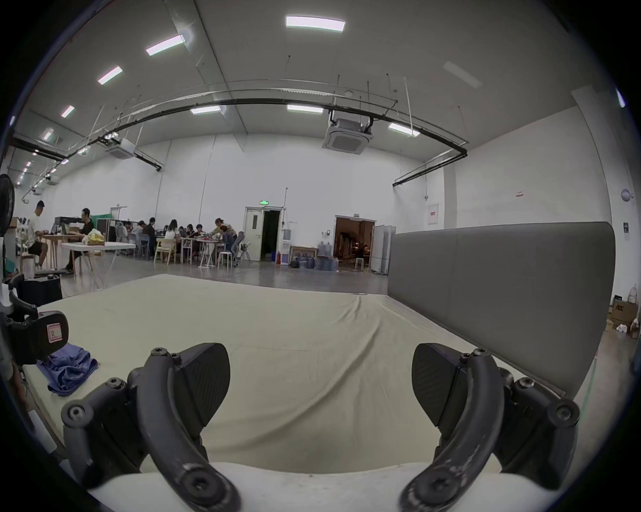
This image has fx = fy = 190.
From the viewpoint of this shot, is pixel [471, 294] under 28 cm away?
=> no
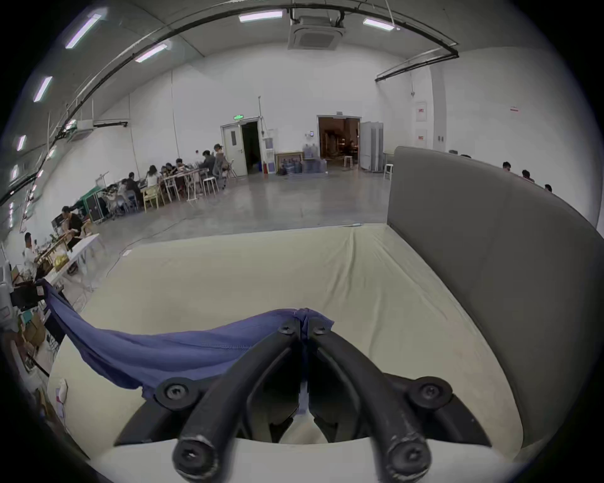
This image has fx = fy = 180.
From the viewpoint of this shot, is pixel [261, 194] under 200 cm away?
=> no
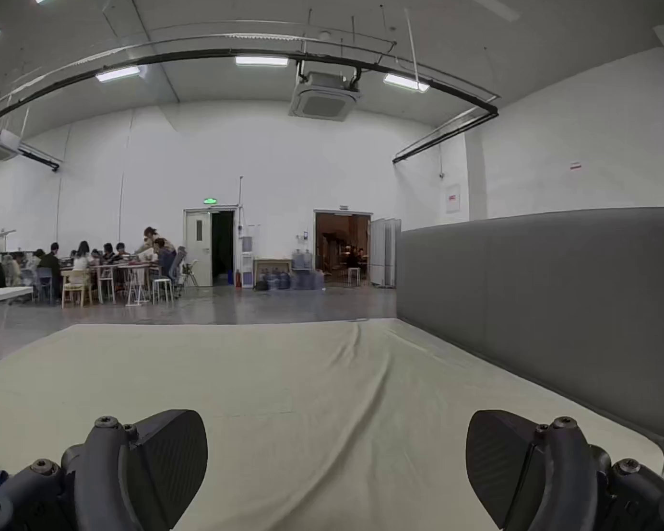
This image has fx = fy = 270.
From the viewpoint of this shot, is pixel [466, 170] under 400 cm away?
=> no
